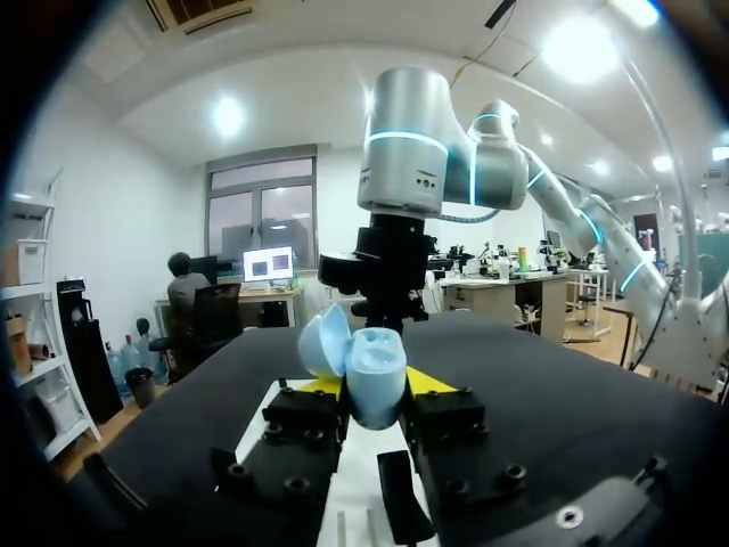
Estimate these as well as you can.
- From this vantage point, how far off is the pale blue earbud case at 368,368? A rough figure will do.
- About 0.10 metres
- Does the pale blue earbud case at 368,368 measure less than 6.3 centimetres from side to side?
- Yes
